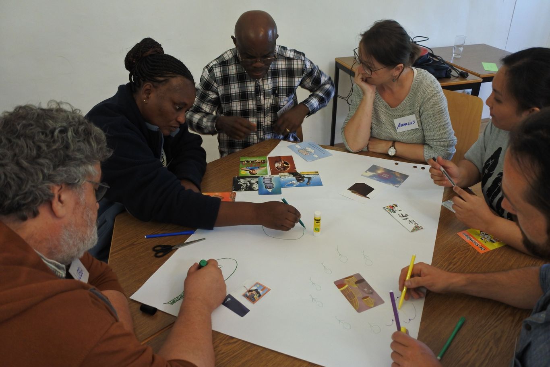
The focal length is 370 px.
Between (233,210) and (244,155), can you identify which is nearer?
(233,210)

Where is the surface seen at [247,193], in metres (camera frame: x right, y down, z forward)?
(-0.12, 0.04, 1.56)

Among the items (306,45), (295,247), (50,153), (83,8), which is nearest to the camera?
(50,153)

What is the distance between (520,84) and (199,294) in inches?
51.2

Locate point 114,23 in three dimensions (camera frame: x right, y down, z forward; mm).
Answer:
(-1193, -1194, 2766)

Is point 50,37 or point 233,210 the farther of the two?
point 50,37

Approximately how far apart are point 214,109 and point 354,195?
3.80 ft

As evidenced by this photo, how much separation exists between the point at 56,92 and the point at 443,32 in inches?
144

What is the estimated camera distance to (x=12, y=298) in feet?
2.02

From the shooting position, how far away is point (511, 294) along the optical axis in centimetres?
101

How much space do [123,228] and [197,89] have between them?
3.66ft

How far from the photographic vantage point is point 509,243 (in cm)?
122

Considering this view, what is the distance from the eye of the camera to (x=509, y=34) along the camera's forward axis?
4199 millimetres

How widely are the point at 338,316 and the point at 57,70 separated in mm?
2798

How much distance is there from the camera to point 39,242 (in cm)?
78

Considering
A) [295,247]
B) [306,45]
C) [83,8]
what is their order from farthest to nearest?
[306,45]
[83,8]
[295,247]

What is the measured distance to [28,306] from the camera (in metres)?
0.63

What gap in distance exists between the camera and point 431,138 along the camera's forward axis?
1861 millimetres

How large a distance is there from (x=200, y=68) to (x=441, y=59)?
2137 millimetres

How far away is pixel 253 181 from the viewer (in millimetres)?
1653

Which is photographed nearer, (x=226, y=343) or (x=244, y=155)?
(x=226, y=343)

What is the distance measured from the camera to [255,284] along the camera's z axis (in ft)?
3.60

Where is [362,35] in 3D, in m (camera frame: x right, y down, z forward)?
(0.46, -0.78, 1.95)
